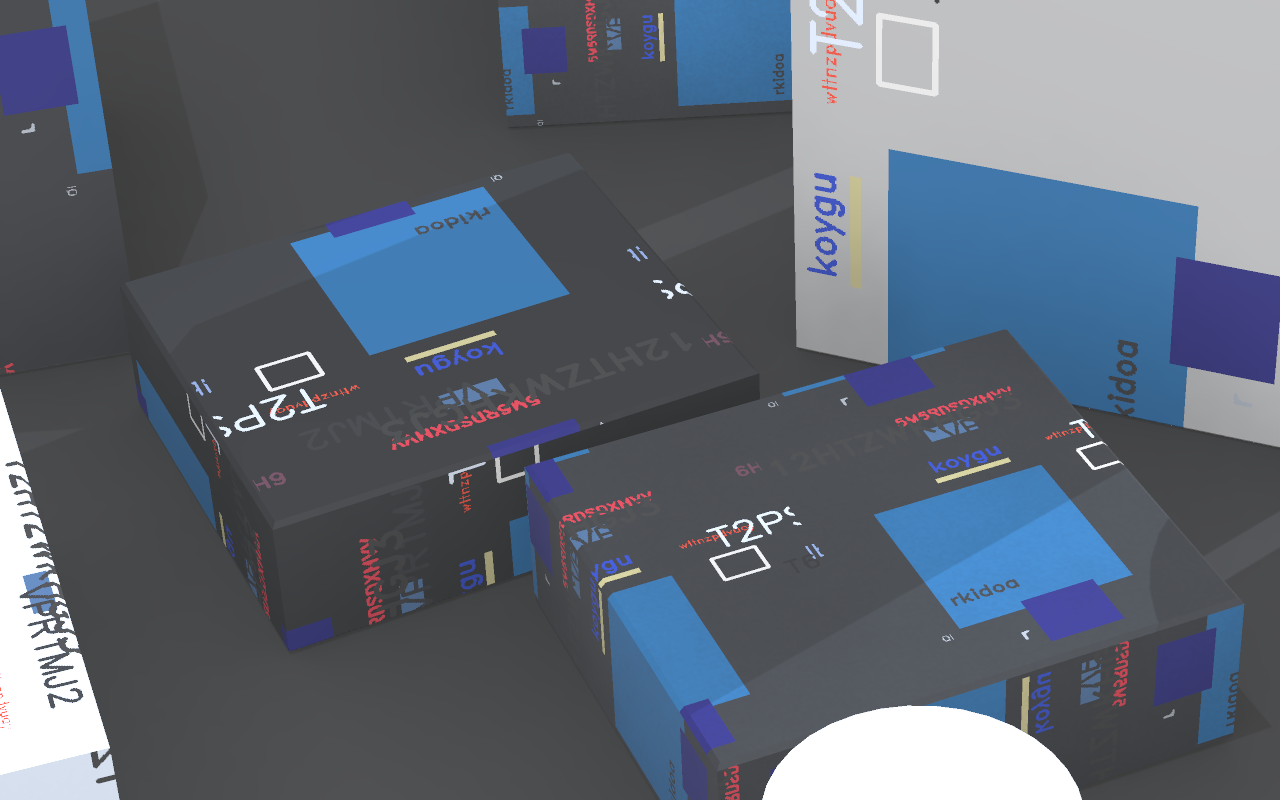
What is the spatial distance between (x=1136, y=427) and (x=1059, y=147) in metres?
0.054

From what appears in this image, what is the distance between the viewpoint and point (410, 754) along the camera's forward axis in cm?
52.1

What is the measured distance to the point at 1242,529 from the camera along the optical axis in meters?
0.555

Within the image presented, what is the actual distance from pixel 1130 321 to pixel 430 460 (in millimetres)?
120

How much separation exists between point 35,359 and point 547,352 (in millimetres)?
101

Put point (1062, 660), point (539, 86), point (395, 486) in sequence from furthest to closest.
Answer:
point (539, 86)
point (395, 486)
point (1062, 660)

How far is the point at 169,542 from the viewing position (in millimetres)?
563

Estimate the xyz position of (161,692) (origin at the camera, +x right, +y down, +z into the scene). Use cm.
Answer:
(-7.4, 4.5, 53.4)

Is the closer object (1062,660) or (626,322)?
(1062,660)

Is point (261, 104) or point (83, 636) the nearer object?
point (83, 636)

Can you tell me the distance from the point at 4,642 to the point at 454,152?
241 mm

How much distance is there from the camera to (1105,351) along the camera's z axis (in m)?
0.572

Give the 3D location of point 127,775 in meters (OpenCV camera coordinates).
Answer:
(-0.077, 0.057, 0.520)

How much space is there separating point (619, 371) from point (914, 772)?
9.22 inches

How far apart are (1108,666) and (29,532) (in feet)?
0.513

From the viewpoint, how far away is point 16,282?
591 mm

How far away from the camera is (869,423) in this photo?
536 millimetres

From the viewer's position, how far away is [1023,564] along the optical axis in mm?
507

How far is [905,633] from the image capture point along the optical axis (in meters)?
0.496

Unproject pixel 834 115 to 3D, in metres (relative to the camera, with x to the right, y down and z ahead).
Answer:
(0.032, -0.047, 0.566)

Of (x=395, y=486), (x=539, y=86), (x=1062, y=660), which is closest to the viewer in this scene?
(x=1062, y=660)

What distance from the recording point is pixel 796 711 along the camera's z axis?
0.484 metres
